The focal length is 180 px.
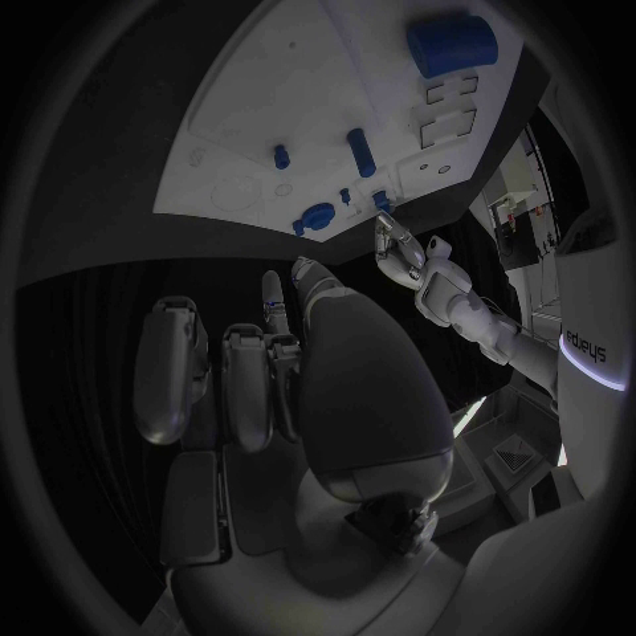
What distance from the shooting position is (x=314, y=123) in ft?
0.370

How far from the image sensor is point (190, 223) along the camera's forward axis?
0.640 feet

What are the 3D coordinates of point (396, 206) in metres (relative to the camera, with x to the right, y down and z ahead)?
(0.186, -0.201, 0.347)

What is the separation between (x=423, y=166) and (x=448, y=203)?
28.9 centimetres

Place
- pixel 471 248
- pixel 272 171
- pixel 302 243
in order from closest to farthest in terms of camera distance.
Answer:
pixel 272 171
pixel 302 243
pixel 471 248

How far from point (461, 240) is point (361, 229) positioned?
3.694 feet

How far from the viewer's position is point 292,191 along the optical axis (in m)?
0.217

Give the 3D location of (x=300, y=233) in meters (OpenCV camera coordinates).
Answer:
(-0.025, -0.122, 0.311)

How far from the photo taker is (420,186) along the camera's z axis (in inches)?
10.40

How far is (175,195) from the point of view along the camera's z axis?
0.137 metres

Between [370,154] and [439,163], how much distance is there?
169 millimetres

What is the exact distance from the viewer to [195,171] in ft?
0.410

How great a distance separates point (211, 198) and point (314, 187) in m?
0.135

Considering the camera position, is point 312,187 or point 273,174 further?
point 312,187

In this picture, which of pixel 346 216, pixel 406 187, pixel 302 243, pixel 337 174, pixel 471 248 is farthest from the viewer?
pixel 471 248

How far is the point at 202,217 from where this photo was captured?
19.6 cm

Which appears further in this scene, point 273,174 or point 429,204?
point 429,204

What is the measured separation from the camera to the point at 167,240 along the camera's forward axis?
0.202 metres

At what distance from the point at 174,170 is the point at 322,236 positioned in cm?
34.6

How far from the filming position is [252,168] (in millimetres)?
155

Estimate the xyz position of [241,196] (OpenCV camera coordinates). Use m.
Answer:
(-0.089, -0.120, 0.192)

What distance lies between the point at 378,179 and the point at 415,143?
0.073 m
